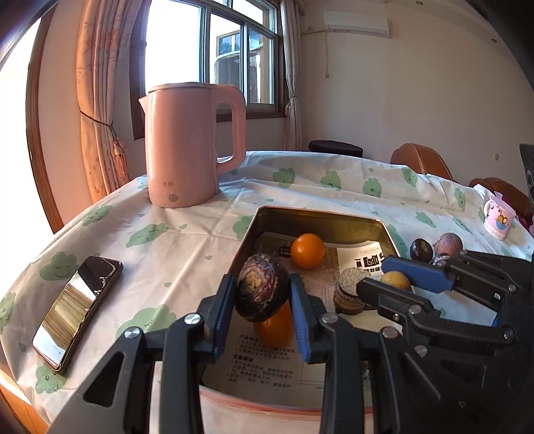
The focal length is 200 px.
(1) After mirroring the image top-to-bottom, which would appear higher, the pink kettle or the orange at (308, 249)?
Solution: the orange
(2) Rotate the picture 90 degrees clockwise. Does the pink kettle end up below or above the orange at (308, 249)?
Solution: above
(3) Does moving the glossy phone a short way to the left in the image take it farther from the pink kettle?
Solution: yes
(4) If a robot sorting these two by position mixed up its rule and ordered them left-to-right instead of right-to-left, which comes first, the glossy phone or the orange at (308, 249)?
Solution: the glossy phone
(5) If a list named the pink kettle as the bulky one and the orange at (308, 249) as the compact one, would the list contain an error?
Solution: no
